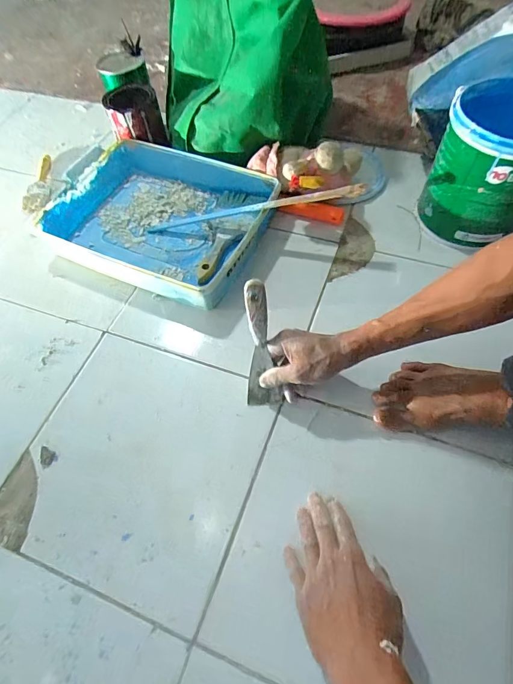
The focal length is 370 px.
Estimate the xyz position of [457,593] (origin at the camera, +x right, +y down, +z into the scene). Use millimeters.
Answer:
(228, 286, 422)

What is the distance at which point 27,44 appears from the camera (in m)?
1.13

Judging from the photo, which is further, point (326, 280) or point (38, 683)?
point (326, 280)

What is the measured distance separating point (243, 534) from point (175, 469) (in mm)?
117

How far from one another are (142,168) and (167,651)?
78.4 centimetres

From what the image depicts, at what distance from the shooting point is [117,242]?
0.69 m

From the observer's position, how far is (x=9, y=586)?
41.9 cm

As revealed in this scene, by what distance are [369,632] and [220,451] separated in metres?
0.25

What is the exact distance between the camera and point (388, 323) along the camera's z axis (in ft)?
1.39

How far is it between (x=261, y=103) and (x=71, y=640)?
77.2cm

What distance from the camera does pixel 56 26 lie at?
122.2 centimetres

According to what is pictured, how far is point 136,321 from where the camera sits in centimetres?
59.8

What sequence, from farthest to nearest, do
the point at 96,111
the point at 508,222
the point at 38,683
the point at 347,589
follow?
the point at 96,111, the point at 508,222, the point at 38,683, the point at 347,589

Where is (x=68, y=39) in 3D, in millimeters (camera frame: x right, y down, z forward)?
(-611, -983, 1204)

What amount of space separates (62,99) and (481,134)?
996 mm

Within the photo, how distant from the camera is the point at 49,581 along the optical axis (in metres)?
0.42

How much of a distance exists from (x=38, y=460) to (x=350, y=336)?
0.44 meters

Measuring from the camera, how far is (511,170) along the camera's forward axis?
20.05 inches

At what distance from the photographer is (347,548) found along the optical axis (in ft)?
1.20

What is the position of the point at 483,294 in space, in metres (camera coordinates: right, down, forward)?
(0.225, -0.047, 0.366)

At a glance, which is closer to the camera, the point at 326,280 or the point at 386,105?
the point at 326,280

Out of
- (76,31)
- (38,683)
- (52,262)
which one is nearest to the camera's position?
(38,683)
